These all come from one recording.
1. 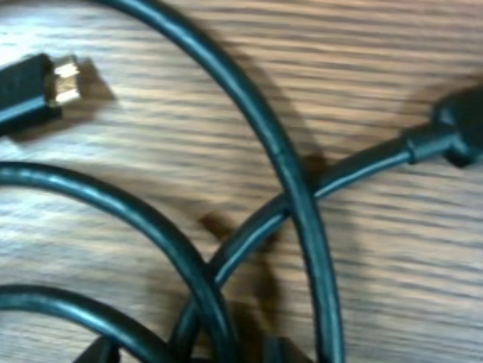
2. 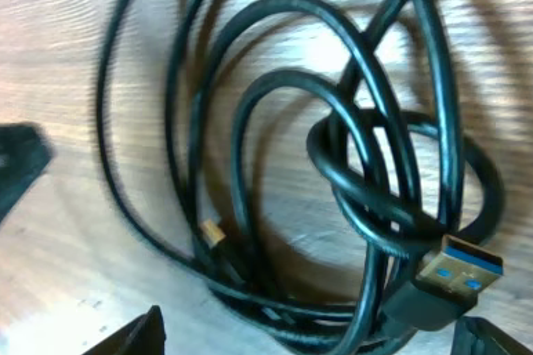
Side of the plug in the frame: right.
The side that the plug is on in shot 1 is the left.
